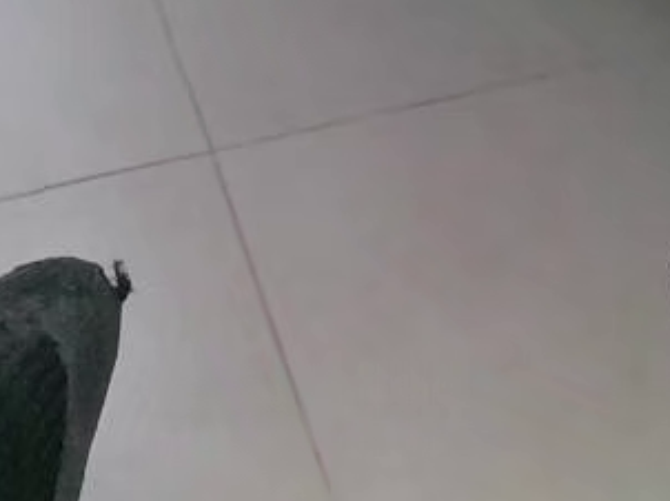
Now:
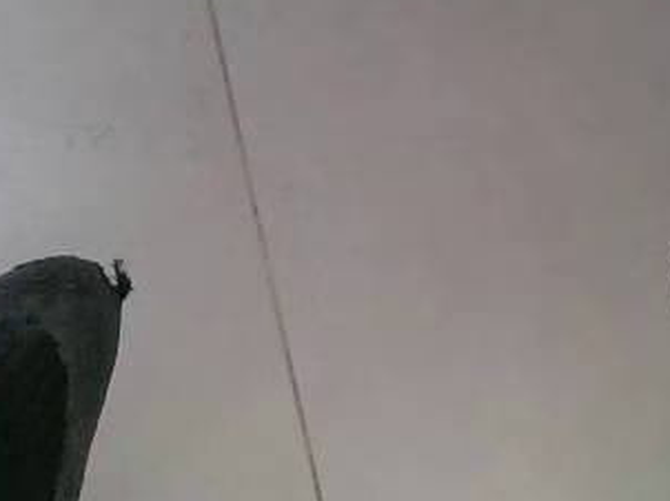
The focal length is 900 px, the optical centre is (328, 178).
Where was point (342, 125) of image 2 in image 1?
[370, 383]
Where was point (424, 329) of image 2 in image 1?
out of view
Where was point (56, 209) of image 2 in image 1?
[167, 487]
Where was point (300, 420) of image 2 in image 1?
out of view
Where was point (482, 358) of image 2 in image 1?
out of view
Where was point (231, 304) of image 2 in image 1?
out of view
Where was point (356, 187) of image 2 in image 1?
[387, 431]
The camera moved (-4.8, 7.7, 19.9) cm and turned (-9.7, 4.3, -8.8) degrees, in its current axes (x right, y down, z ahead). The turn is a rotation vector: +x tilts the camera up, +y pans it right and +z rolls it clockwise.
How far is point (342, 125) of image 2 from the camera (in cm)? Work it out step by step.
In image 1: (370, 383)
Lens distortion: small
With the camera's turn undone = (370, 383) rotated by (9.7, -4.3, 8.8) degrees = (283, 227)
Parallax in y = 227 - 125 = 102 px
Pixels from centre = 227 - 178 = 49 px
Depth = (focal length * move down - pixels from centre * move ahead) / parallax = (900 * 7.7 - 49 * 19.9) / 102 = (6930 - 975.1) / 102 = 5954.9 / 102 = 58.4 cm
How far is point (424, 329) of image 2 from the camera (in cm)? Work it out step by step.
In image 1: out of view, so can't triangulate
Depth: about 56.3 cm
